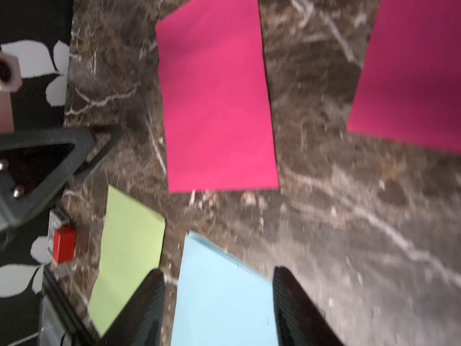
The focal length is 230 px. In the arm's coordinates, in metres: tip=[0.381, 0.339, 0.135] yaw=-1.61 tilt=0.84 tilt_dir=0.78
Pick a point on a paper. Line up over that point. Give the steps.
Paper: at (217, 121)
Spot straight below the gripper: (311, 221)
Error right in the image ~ -0.092 m
Error up in the image ~ 0.084 m
Image right, in the arm's axes = (cos(yaw), sin(yaw)) = (cos(-1.61), sin(-1.61)) = (-0.039, -0.999)
Image up, in the arm's axes = (-sin(yaw), cos(yaw)) = (0.999, -0.039)
Move = error right * image right + error up * image up = -0.092 * (-0.039, -0.999) + 0.084 * (0.999, -0.039) = (0.088, 0.089) m
Target = tip + move = (0.381, 0.339) + (0.088, 0.089) = (0.469, 0.428) m
Length of the move = sqrt(0.088**2 + 0.089**2) = 0.125 m
Lined up to begin with (within 0.02 m)? 0.125 >= 0.02, so no
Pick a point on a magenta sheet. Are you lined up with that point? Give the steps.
Magenta sheet: at (455, 84)
Spot straight below the gripper: (311, 221)
Error right in the image ~ 0.086 m
Error up in the image ~ 0.087 m
Image right, in the arm's axes = (cos(yaw), sin(yaw)) = (cos(-1.61), sin(-1.61)) = (-0.039, -0.999)
Image up, in the arm's axes = (-sin(yaw), cos(yaw)) = (0.999, -0.039)
Move = error right * image right + error up * image up = 0.086 * (-0.039, -0.999) + 0.087 * (0.999, -0.039) = (0.084, -0.089) m
Target = tip + move = (0.381, 0.339) + (0.084, -0.089) = (0.465, 0.250) m
Length of the move = sqrt(0.084**2 + (-0.089)**2) = 0.122 m
Lined up (within 0.02 m)? 0.122 >= 0.02, so no
